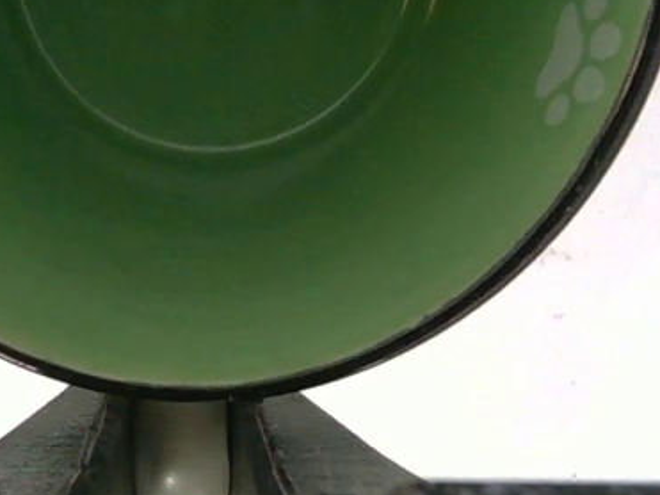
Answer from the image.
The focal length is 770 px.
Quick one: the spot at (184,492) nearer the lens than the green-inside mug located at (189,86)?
Yes.

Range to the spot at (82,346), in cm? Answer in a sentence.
The spot at (82,346) is at a depth of 9.3 centimetres.

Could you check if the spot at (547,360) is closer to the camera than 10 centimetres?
No.

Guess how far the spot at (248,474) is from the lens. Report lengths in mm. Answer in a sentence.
In camera coordinates, the spot at (248,474) has a depth of 78 millimetres.

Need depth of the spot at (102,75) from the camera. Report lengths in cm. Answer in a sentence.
Relative to the camera, the spot at (102,75) sits at a depth of 16.0 centimetres.

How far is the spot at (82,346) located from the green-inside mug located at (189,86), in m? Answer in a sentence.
The green-inside mug located at (189,86) lies at a distance from the spot at (82,346) of about 0.086 metres.

